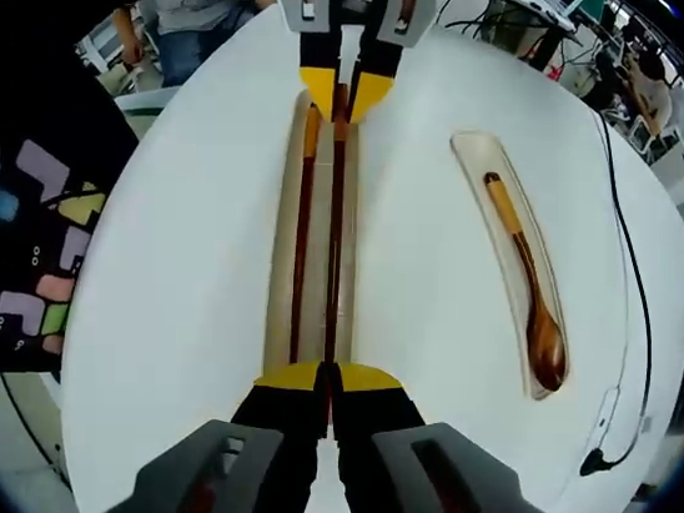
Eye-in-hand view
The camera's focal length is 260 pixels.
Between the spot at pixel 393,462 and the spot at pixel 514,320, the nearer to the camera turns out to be the spot at pixel 393,462.
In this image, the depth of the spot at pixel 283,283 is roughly 0.16 m.
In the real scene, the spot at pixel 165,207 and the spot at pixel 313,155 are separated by 0.13 m, point to point.
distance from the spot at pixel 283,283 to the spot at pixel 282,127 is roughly 0.13 m
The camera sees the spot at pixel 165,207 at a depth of 0.18 m.
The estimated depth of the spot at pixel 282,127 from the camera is 0.20 m.
